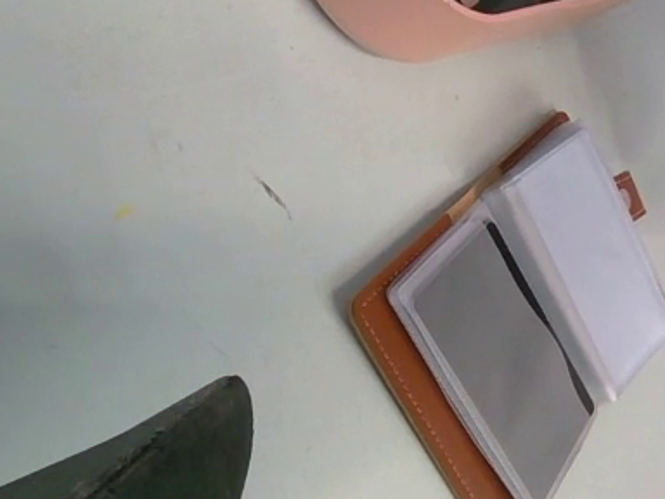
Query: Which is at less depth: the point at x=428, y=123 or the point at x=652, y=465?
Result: Pretty sure it's the point at x=428, y=123.
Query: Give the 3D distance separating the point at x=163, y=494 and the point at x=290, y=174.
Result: That's roughly 0.125 meters.
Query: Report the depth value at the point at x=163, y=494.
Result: Its depth is about 0.109 meters.
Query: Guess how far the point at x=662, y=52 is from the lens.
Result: I'd estimate 0.402 meters.
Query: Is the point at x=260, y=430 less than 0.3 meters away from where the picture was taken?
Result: Yes.
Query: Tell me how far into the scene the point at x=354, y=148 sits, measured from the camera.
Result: Approximately 0.239 meters.
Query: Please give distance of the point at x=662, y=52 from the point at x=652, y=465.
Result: ~0.233 meters
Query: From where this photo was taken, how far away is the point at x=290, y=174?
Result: It's roughly 0.221 meters from the lens.
